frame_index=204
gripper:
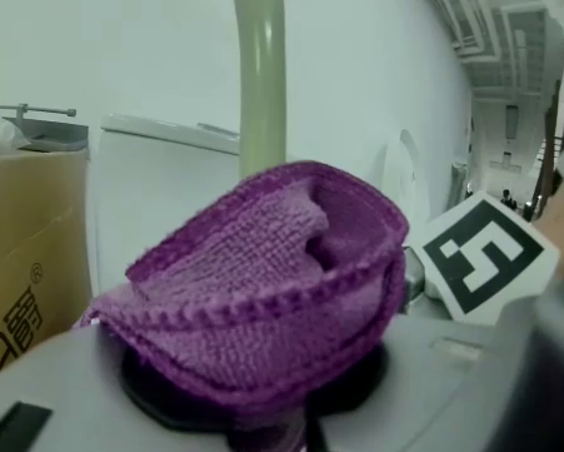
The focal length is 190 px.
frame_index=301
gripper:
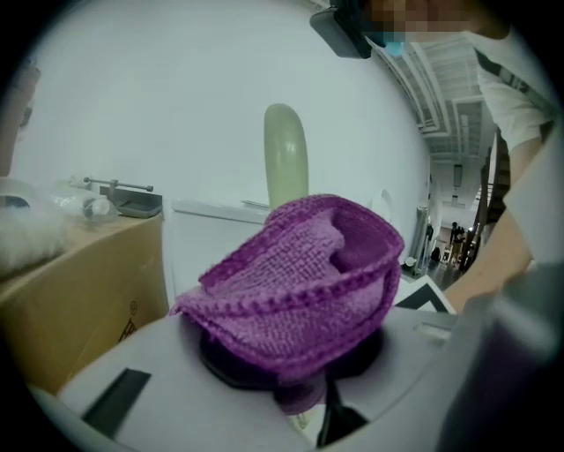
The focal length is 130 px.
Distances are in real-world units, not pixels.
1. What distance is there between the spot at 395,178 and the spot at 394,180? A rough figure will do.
0.04 meters
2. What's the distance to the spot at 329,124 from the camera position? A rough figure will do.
0.57 meters
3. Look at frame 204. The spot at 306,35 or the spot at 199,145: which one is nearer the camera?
the spot at 199,145
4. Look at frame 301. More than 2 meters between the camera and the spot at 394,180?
no
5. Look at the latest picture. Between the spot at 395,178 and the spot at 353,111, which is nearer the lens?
the spot at 353,111
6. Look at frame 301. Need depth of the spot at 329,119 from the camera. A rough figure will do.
0.57 meters
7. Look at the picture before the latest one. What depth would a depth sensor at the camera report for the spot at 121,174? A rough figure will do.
0.20 meters
